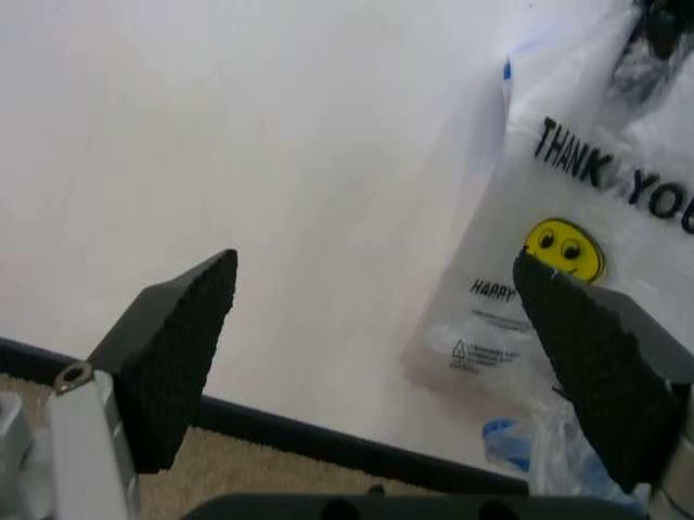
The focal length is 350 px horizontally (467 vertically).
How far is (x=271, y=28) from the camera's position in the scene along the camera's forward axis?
0.383m

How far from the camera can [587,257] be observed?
43.1 centimetres

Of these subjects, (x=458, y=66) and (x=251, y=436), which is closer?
(x=458, y=66)

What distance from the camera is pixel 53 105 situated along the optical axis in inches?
16.24

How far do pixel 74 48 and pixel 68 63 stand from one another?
1.6cm

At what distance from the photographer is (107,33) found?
0.386 meters

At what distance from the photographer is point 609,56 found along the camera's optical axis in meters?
0.359

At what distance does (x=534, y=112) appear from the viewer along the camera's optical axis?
334mm

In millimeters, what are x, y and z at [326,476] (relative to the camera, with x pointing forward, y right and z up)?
(578, -31, -262)

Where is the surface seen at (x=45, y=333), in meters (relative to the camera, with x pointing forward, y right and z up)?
(0.519, -0.450, -0.077)

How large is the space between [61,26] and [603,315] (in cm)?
52.5

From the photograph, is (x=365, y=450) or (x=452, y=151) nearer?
(x=452, y=151)

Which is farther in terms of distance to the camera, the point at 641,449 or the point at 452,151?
the point at 452,151

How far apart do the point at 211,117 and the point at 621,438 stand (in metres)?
0.432

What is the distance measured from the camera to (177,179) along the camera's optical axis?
1.442 ft

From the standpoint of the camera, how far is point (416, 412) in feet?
1.831

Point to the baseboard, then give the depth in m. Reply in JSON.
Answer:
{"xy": [325, 439], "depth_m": 0.574}

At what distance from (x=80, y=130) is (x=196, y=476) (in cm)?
38.5

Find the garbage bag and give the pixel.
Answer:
[564, 261]

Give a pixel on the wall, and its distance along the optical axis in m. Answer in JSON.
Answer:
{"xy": [272, 163], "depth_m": 0.431}
